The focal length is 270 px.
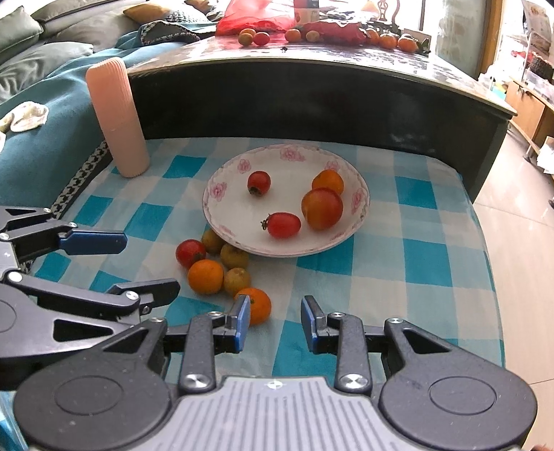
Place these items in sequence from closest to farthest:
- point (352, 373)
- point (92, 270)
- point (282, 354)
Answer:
point (352, 373) < point (282, 354) < point (92, 270)

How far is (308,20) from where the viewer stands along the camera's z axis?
0.53 m

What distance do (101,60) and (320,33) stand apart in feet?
1.79

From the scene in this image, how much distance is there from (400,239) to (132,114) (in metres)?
0.38

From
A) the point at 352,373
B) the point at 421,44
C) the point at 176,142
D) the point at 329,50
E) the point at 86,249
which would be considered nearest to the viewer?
the point at 352,373

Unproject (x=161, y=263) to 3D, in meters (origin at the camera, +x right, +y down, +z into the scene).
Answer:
(-0.125, 0.040, 0.270)

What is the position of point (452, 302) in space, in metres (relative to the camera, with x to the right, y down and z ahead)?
(0.176, 0.074, 0.218)

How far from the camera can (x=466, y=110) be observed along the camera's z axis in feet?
0.93

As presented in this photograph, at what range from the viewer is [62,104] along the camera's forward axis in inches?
11.38

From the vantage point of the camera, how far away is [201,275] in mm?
231

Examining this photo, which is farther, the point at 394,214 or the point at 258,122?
the point at 258,122

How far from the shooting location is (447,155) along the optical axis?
0.35 meters

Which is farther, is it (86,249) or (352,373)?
(86,249)

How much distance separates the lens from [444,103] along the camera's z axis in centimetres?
28.9

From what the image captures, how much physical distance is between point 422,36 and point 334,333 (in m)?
0.81

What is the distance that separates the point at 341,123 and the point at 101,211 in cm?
36.9

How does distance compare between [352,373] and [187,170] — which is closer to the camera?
[352,373]

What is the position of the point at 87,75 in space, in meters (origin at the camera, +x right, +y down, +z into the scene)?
(-0.247, -0.202, 0.246)

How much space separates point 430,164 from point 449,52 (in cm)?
262.2

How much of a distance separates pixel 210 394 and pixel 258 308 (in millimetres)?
164

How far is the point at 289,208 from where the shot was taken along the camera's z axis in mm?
307

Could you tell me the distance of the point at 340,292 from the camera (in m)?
0.24

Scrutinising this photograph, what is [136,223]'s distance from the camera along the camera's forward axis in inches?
12.20
